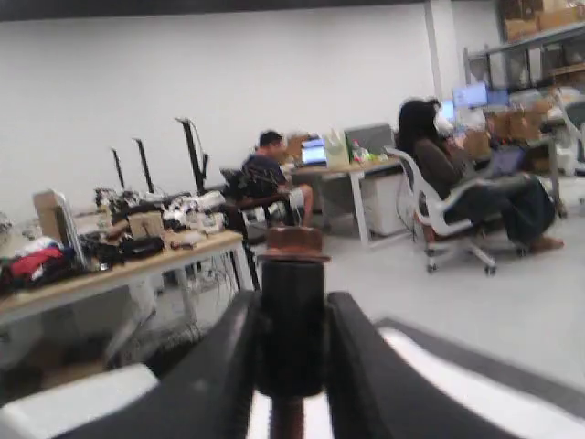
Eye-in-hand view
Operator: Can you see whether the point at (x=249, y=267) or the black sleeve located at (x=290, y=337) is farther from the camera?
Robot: the point at (x=249, y=267)
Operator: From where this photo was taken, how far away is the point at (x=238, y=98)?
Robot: approx. 394 centimetres
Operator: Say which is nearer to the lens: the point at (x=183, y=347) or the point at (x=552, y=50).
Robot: the point at (x=183, y=347)
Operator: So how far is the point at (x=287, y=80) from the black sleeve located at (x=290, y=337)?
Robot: approx. 420 centimetres
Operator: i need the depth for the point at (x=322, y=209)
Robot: approx. 437 centimetres
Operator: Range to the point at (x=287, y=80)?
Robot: approx. 415 centimetres
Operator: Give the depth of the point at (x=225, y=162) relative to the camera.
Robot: approx. 388 centimetres
